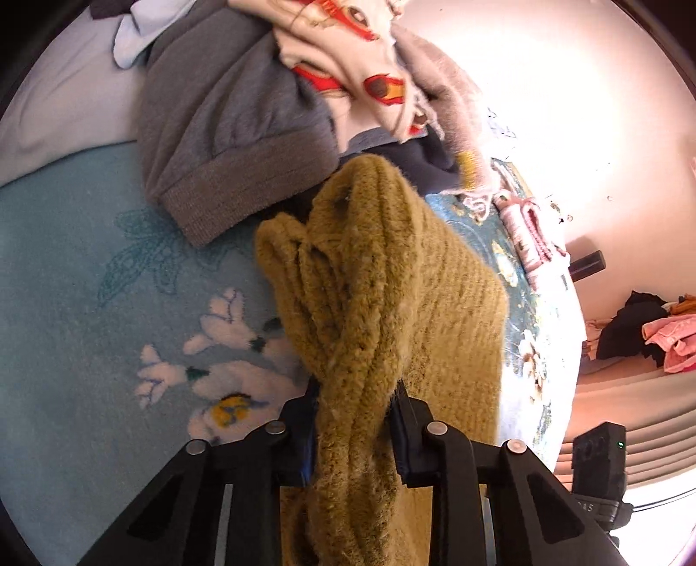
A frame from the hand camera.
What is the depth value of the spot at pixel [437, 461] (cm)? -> The camera is 6.7 cm from the spot at pixel [437, 461].
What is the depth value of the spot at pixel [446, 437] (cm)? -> The camera is 7.1 cm from the spot at pixel [446, 437].
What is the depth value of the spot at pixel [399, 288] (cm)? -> The camera is 10.0 cm from the spot at pixel [399, 288].
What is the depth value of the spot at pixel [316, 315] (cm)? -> The camera is 11.9 cm from the spot at pixel [316, 315].
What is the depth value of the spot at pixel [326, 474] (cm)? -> The camera is 7.9 cm from the spot at pixel [326, 474].
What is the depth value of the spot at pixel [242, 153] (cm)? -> The camera is 12.0 cm from the spot at pixel [242, 153].
